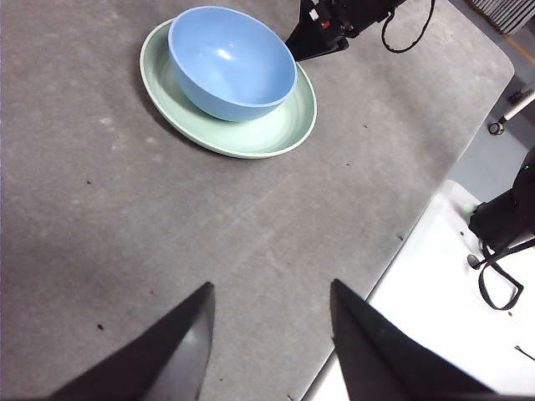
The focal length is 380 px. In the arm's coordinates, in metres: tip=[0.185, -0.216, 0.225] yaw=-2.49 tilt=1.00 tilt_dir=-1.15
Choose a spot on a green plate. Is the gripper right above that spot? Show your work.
Green plate: pixel (269, 138)
Going straight down, the gripper lands at: (183, 388)
Error right in the picture ≈ 0.060 m
Error up in the picture ≈ 0.256 m
Picture right, in the arm's axes = (cos(yaw), sin(yaw)) = (cos(-2.49), sin(-2.49)) = (-0.795, -0.606)
Picture up, in the arm's axes = (-sin(yaw), cos(yaw)) = (0.606, -0.795)
Move = error right * picture right + error up * picture up = 0.060 * (-0.795, -0.606) + 0.256 * (0.606, -0.795) = (0.107, -0.240) m
New position = tip + move = (0.185, -0.216) + (0.107, -0.240) = (0.292, -0.456) m
Length of the move = sqrt(0.107^2 + (-0.240)^2) = 0.263 m
Lined up (within 0.02 m)? 0.263 >= 0.02, so no
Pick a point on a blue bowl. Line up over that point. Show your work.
Blue bowl: pixel (231, 58)
Going straight down, the gripper lands at: (183, 388)
Error right in the picture ≈ 0.005 m
Error up in the picture ≈ 0.347 m
Picture right, in the arm's axes = (cos(yaw), sin(yaw)) = (cos(-2.49), sin(-2.49)) = (-0.795, -0.606)
Picture up, in the arm's axes = (-sin(yaw), cos(yaw)) = (0.606, -0.795)
Move = error right * picture right + error up * picture up = 0.005 * (-0.795, -0.606) + 0.347 * (0.606, -0.795) = (0.206, -0.279) m
New position = tip + move = (0.185, -0.216) + (0.206, -0.279) = (0.391, -0.495) m
Length of the move = sqrt(0.206^2 + (-0.279)^2) = 0.347 m
Lined up already (within 0.02 m)? 0.347 >= 0.02, so no
